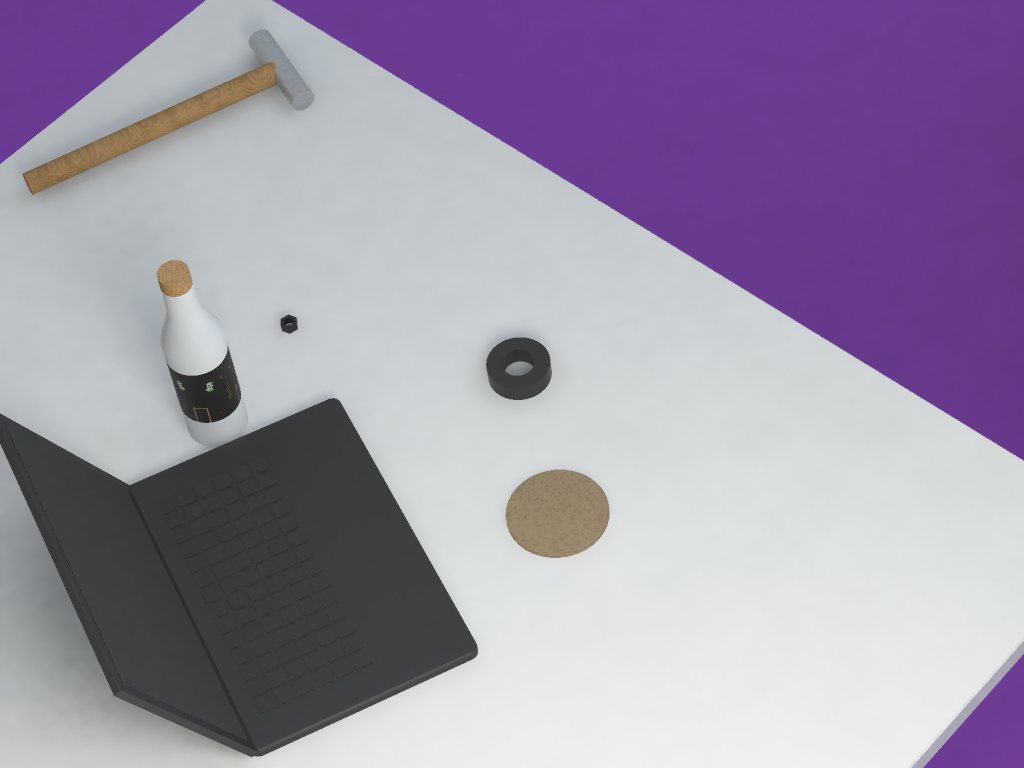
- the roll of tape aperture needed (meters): 0.06
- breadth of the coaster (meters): 0.10
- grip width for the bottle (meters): 0.06
